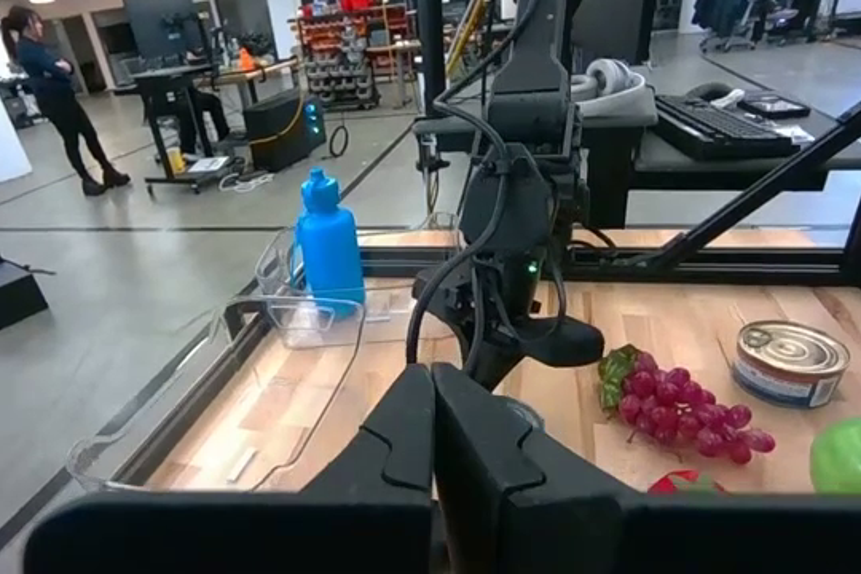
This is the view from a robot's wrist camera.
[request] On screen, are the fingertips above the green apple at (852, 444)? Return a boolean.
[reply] True.
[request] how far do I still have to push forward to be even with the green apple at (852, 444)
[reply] 7.9 in along the approach axis.
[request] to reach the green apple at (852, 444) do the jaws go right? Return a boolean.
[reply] True
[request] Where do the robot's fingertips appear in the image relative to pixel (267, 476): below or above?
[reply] The robot's fingertips appear above pixel (267, 476) in the image.
